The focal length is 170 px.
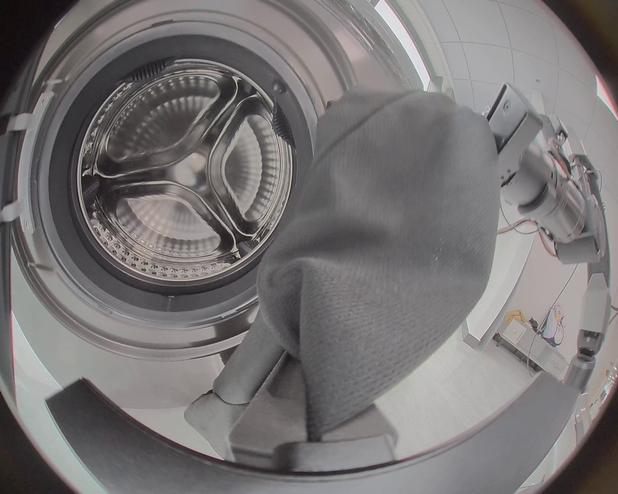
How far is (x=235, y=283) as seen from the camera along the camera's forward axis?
23.7cm

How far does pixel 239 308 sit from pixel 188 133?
39.1cm

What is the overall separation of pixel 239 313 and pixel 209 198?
30.9cm

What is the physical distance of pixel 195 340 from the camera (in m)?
0.186

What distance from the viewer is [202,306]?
7.26 inches

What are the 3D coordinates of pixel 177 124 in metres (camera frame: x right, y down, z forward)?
(-0.295, -0.276, 0.260)

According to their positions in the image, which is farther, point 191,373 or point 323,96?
point 191,373

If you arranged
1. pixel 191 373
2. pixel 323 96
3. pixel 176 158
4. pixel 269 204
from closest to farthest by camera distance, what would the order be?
pixel 323 96, pixel 191 373, pixel 176 158, pixel 269 204

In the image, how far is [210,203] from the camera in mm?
381

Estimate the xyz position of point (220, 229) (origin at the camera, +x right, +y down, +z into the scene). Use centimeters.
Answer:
(-24.4, -4.8, 43.2)

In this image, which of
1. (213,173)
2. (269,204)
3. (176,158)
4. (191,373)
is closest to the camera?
(191,373)

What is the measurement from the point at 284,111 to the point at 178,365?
1.243ft

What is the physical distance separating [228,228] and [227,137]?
244mm

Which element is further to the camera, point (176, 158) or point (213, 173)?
point (213, 173)

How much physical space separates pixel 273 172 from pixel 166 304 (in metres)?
0.425

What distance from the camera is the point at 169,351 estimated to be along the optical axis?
164 millimetres

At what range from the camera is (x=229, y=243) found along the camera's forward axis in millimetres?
466

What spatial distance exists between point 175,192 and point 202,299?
288 millimetres

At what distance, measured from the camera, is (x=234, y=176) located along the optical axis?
39.6 cm

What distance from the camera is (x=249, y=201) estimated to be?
1.510 ft

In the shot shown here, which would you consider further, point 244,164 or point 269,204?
point 269,204

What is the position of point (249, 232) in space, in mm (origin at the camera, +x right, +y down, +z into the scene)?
(-179, -45, 493)

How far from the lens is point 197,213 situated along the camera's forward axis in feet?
1.229
